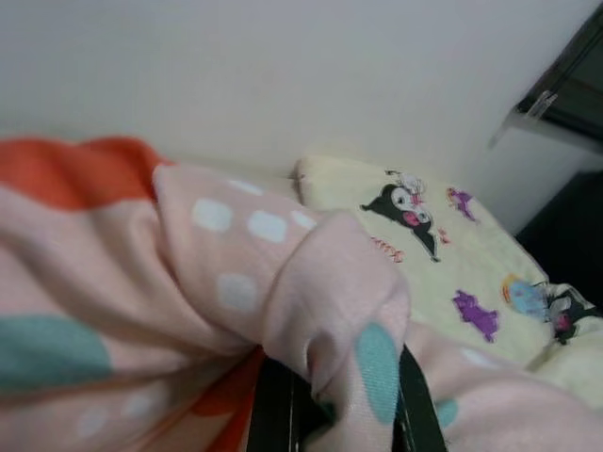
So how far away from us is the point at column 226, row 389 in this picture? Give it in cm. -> about 9.3 cm
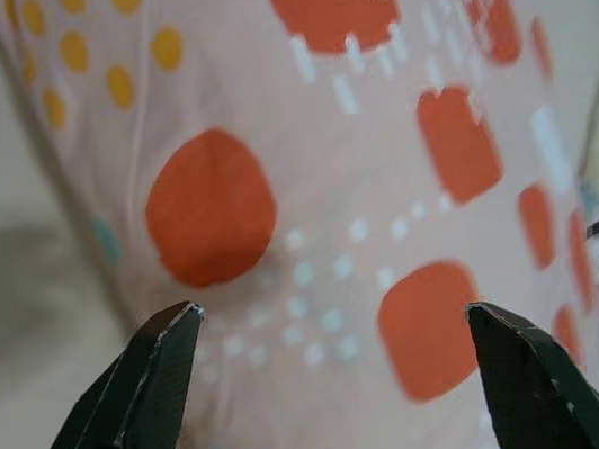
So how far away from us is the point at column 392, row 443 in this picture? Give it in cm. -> about 18.4 cm
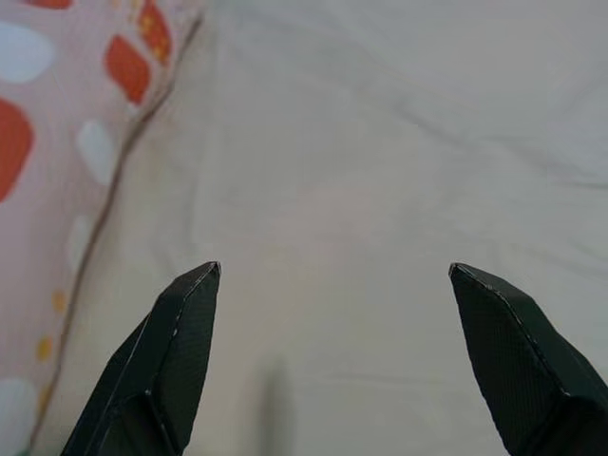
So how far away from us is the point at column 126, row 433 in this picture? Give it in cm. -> about 6.4 cm
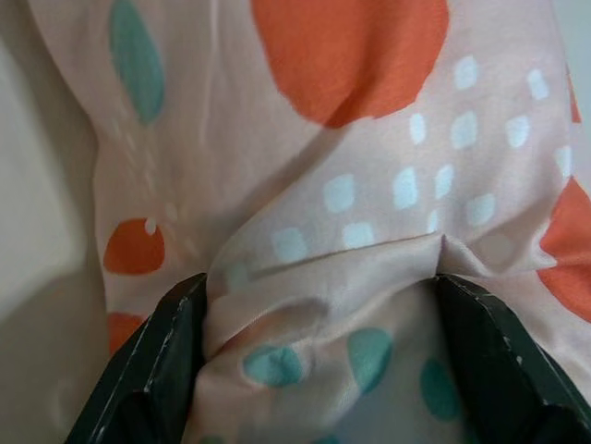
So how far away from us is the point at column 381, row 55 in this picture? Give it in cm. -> about 8.6 cm
